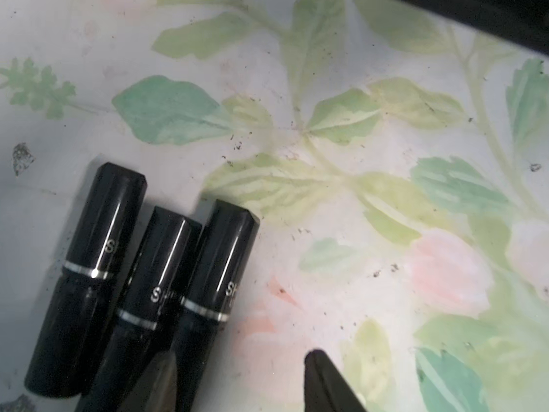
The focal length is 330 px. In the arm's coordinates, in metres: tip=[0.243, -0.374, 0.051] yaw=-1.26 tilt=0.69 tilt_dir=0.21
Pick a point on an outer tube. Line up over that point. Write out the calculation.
Outer tube: at (220, 292)
Where the gripper would land: (231, 325)
Offset right in the image ≈ -0.005 m
Offset up in the image ≈ 0.014 m
Image right, in the arm's axes = (cos(yaw), sin(yaw)) = (cos(-1.26), sin(-1.26)) = (0.306, -0.952)
Image up, in the arm's axes = (-sin(yaw), cos(yaw)) = (0.952, 0.306)
Move = offset right × image right + offset up × image up = -0.005 × (0.306, -0.952) + 0.014 × (0.952, 0.306) = (0.012, 0.009) m
Target = tip + move = (0.243, -0.374) + (0.012, 0.009) = (0.255, -0.365) m
Length of the move = √(0.012² + 0.009²) = 0.015 m
Lined up already (within 0.02 m)? 0.015 < 0.02, so yes
